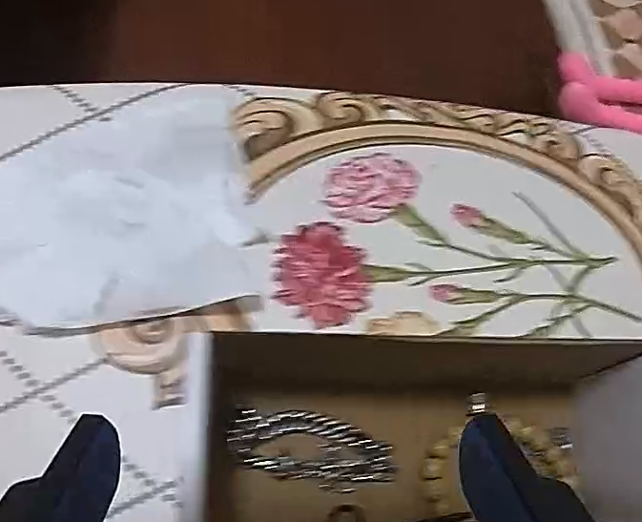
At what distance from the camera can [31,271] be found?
0.226m

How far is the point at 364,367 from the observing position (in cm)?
21.0

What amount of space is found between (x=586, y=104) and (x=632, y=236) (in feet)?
1.290

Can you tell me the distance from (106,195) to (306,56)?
711mm

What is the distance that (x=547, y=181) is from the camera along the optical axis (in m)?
0.302

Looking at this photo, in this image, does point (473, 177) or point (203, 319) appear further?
point (473, 177)

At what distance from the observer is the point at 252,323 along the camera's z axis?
243 mm

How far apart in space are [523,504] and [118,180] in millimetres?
215

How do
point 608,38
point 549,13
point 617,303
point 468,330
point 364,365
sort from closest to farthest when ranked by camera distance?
point 364,365, point 468,330, point 617,303, point 608,38, point 549,13

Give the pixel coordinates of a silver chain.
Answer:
(312,447)

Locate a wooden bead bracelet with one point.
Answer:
[436,464]

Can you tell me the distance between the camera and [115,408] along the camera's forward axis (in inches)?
8.62

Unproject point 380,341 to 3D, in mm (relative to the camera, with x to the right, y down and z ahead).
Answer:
(19, 25, 182)

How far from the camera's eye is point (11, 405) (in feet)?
0.689

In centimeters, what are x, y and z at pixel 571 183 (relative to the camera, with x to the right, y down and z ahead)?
(14.1, -4.3, 30.6)

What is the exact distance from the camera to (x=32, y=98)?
26.5 cm

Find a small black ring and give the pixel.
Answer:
(345, 516)

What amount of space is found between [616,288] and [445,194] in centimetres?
10.8

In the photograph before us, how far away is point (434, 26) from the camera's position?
3.180 feet

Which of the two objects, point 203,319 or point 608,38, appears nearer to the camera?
point 203,319

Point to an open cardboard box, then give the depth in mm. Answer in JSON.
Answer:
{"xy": [631, 430], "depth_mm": 209}
